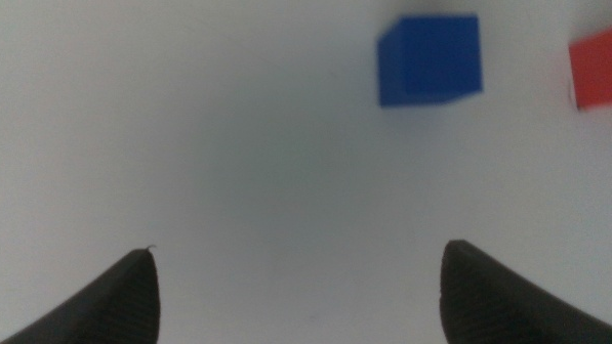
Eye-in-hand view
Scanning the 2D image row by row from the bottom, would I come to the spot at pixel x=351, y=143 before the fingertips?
No
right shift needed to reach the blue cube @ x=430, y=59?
Yes
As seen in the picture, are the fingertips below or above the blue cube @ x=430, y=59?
Below
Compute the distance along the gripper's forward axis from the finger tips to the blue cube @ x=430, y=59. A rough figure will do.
7 inches
